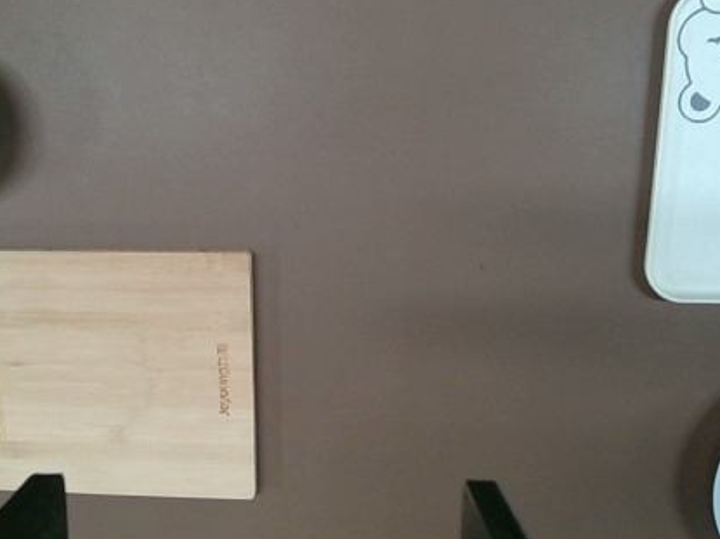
Question: distance camera the surface at column 422, row 210
1. 23.6in 2. 51.5in
Answer: 1.

Question: 10in — is the surface at column 342, row 227 closer than that to the camera?
1. No 2. Yes
Answer: 1.

Question: What's the distance to the surface at column 498, row 44 from the camera position?
1. 42.0in 2. 22.6in
Answer: 2.

Question: Find the real distance, not the image one, between the surface at column 422, row 210 and the surface at column 521, row 264.
1. 2.3in 2. 1.3in 3. 4.0in
Answer: 3.

Question: Estimate depth: the surface at column 649, row 390.
1. 16.1in 2. 39.1in 3. 10.3in 4. 25.1in
Answer: 4.

Question: What's the depth of the surface at column 569, row 9 in this frame?
1. 22.4in 2. 32.3in 3. 46.5in
Answer: 1.

Question: Measure how far the surface at column 649, row 390 and the surface at column 569, row 9 are from each other.
1. 7.9in 2. 13.6in
Answer: 2.

